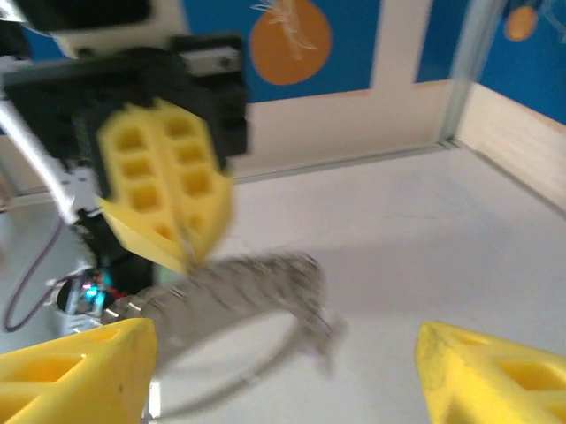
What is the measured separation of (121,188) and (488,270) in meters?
0.565

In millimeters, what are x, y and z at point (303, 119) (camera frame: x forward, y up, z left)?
(789, 210, -51)

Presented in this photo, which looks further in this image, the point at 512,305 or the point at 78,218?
the point at 512,305

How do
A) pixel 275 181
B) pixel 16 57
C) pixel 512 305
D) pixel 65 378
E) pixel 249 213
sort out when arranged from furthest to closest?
pixel 275 181, pixel 249 213, pixel 512 305, pixel 16 57, pixel 65 378

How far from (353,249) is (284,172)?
0.274m

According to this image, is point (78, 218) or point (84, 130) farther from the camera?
point (78, 218)

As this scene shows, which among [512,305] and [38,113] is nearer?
[38,113]

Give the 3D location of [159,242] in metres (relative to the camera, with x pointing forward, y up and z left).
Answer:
(0.124, -0.011, 0.044)

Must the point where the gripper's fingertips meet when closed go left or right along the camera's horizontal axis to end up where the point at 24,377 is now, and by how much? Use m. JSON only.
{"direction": "left", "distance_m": 0.052}

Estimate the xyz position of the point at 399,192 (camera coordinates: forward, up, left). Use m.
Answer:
(0.696, 0.040, -0.237)

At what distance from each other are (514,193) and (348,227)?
358 millimetres

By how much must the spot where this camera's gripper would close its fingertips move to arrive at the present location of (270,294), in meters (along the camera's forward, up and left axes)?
(0.048, 0.000, 0.006)

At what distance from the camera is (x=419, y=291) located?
504 mm

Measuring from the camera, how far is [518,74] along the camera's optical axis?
0.703m

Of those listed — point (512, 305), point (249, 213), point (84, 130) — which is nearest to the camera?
point (84, 130)

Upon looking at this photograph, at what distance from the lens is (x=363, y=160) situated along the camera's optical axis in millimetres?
813

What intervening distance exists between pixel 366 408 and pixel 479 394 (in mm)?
368

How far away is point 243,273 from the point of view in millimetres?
136

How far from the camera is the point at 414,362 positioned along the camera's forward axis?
0.420 metres

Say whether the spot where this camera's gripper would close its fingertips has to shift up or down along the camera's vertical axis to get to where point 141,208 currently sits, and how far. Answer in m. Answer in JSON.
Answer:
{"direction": "up", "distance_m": 0.035}

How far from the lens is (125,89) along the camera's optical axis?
0.141m

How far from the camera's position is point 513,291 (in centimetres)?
50.1

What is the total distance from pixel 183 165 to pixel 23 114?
0.070 m

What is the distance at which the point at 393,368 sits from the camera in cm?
41.5

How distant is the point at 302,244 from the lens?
58.3 cm

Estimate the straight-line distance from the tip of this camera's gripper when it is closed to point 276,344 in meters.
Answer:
0.373

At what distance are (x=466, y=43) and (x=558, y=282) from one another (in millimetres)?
549
